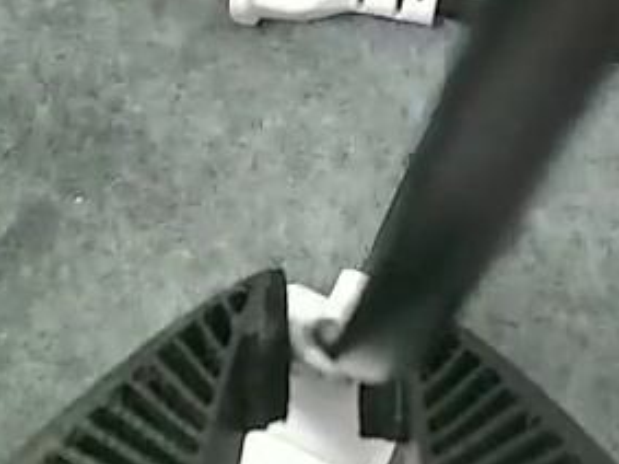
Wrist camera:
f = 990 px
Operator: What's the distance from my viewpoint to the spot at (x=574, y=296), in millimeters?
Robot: 177 mm
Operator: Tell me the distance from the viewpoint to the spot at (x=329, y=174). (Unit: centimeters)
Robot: 18.1 cm
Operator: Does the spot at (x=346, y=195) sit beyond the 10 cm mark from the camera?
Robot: yes
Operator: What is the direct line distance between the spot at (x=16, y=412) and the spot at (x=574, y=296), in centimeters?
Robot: 10.0 cm
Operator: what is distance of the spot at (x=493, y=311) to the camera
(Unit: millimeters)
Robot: 178 mm
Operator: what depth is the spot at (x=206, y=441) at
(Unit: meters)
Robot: 0.102 m
